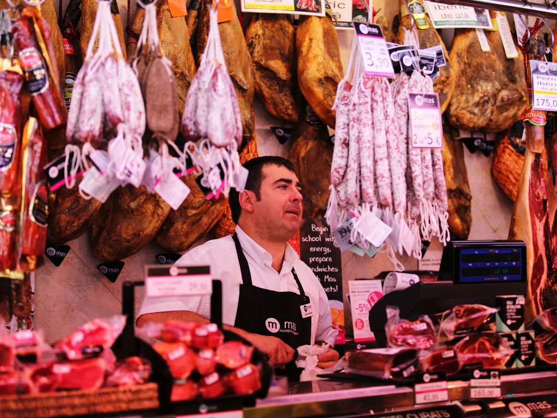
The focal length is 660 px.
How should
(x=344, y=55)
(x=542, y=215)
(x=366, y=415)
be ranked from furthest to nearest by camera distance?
(x=344, y=55) → (x=542, y=215) → (x=366, y=415)

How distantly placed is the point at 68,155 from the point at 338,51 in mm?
2313

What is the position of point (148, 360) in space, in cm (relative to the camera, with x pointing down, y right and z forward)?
(43, -37, 187)

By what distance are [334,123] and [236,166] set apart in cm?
183

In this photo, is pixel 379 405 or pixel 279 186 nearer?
pixel 379 405

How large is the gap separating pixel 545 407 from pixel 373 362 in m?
0.65

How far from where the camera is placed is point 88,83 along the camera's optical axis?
225 centimetres

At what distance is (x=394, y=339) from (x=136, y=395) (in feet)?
3.27

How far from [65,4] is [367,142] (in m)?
1.86

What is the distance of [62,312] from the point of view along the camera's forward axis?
376 centimetres

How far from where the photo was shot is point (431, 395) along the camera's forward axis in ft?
7.21

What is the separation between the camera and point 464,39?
4564mm

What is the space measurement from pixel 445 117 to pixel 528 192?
90cm

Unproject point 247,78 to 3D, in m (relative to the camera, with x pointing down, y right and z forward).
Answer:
(-0.76, -0.18, 3.85)

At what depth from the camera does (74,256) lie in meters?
3.78

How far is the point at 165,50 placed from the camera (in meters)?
3.44

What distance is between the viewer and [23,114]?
2.40 metres

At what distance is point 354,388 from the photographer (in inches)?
87.5

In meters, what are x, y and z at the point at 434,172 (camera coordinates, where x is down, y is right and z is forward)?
(-0.20, 0.85, 3.63)

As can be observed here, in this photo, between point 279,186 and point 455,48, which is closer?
point 279,186

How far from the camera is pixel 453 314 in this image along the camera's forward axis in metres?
2.42

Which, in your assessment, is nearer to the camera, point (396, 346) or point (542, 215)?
point (396, 346)

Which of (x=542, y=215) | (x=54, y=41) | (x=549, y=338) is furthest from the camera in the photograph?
(x=542, y=215)
